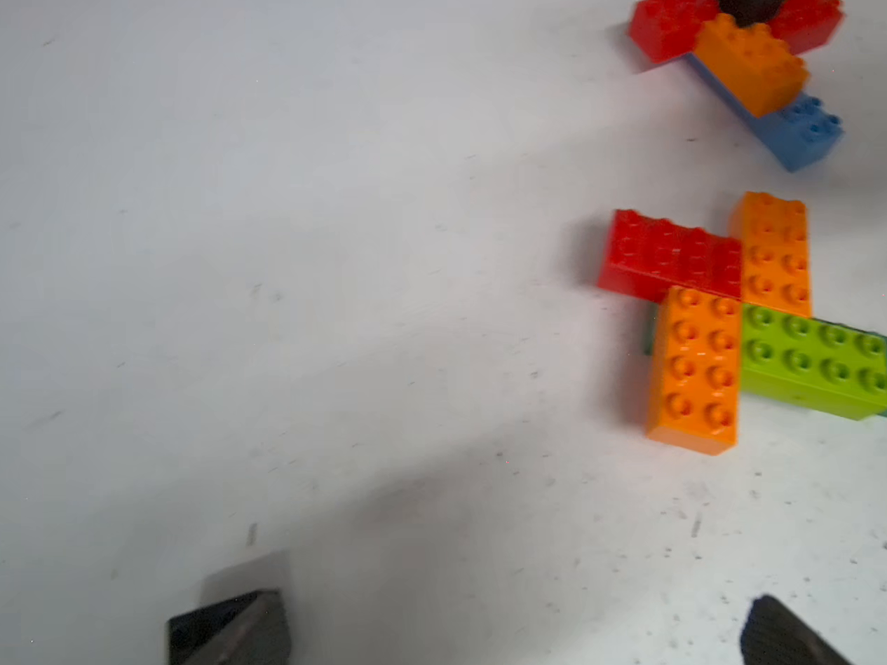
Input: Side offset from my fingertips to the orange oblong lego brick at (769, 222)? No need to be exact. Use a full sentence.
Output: In the left-right direction, the orange oblong lego brick at (769, 222) is displaced from the claw by 13 cm right.
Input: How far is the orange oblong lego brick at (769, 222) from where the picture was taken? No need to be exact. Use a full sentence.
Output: The scene depth at the orange oblong lego brick at (769, 222) is 23 cm.
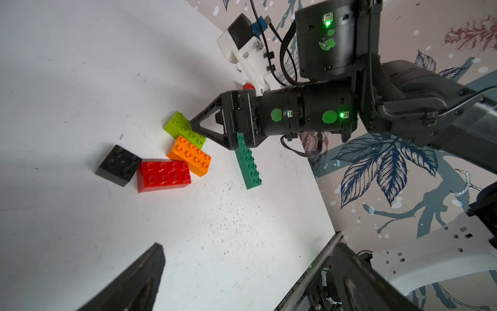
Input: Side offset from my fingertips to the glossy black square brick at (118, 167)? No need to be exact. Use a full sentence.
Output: In the left-right direction, the glossy black square brick at (118, 167) is displaced from the claw by 14 cm left.
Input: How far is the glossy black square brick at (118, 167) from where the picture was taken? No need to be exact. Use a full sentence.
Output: The scene depth at the glossy black square brick at (118, 167) is 19 cm.
